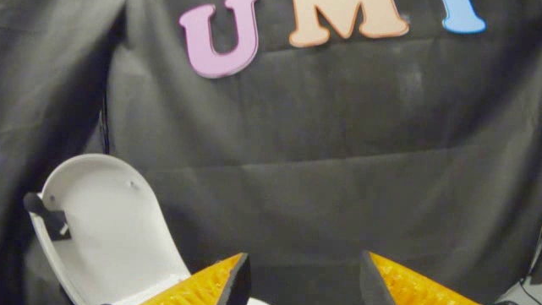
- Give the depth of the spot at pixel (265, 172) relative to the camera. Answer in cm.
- 79.2 cm
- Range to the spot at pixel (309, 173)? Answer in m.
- 0.759 m
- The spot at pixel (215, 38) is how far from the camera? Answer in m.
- 0.797 m
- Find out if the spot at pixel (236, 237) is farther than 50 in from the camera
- no
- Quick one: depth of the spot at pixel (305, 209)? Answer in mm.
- 764 mm
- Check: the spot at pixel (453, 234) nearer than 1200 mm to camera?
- yes
